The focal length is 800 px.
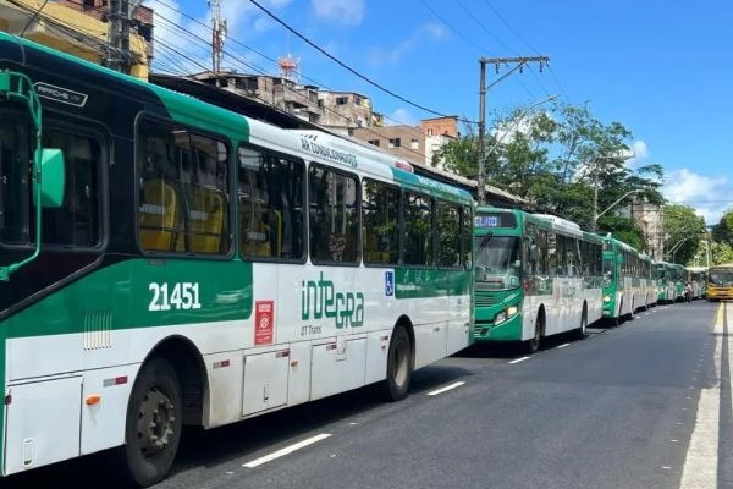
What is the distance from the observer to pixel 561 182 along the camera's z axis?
2395 inches

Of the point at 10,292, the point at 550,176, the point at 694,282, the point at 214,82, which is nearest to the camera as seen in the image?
the point at 10,292

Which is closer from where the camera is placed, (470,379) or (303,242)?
(303,242)

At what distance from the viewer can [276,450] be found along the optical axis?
7551 millimetres

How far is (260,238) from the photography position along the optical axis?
24.4 feet

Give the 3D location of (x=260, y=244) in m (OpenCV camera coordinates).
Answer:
(-0.99, 0.00, 7.43)

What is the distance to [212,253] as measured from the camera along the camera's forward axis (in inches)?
264

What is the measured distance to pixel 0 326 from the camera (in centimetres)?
461

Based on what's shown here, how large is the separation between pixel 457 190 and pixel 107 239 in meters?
8.42

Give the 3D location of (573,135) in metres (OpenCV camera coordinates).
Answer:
(16.12, -8.48, 61.91)

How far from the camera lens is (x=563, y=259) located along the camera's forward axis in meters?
21.1

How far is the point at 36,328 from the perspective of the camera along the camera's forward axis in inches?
191

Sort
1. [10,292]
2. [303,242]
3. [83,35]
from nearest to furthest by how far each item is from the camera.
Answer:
1. [10,292]
2. [303,242]
3. [83,35]

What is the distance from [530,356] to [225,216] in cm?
1198

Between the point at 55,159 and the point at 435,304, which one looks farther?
the point at 435,304

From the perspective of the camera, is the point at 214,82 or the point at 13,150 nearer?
the point at 13,150

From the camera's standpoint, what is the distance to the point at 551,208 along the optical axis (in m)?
57.9

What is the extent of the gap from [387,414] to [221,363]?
3534 mm

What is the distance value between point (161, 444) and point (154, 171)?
2099mm

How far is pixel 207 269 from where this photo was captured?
659 centimetres

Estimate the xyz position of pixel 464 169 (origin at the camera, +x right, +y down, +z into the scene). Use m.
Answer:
(7.00, -5.39, 56.88)

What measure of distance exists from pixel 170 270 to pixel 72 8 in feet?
55.1

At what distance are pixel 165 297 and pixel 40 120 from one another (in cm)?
177
